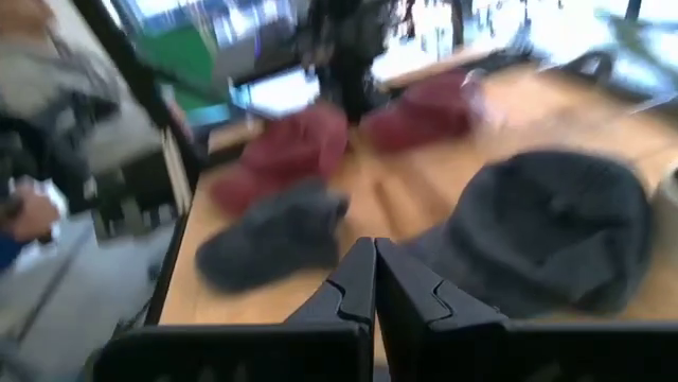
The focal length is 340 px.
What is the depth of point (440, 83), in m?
0.566
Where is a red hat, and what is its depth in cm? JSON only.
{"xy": [295, 153], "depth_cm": 55.0}
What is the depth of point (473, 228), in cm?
33.4
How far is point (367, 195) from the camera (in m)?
0.505
